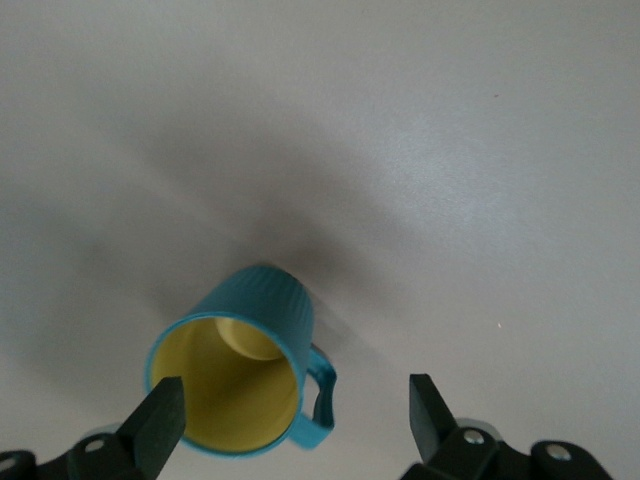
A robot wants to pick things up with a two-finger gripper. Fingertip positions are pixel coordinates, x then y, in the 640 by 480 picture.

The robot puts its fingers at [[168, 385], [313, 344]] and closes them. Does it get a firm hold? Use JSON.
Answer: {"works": true}

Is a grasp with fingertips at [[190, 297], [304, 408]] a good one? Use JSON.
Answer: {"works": true}

